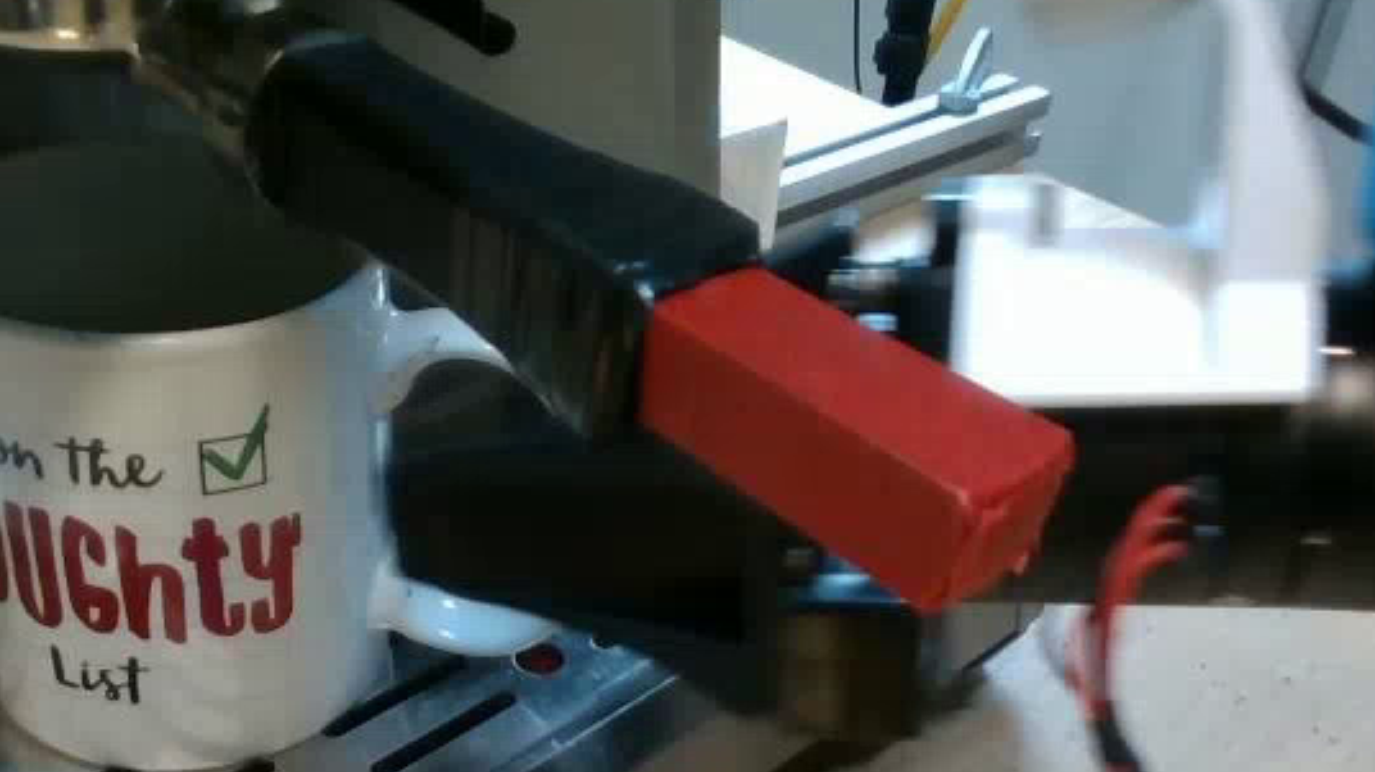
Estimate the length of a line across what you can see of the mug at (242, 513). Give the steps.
Physical span ≈ 11.3 cm
Endpoints: (159, 141), (294, 742)
Span in pixels = √((294 − 159)² + (742 − 141)²) = 616 px
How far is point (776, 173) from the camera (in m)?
0.546
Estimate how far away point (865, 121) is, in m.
0.664
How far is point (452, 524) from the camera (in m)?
0.256
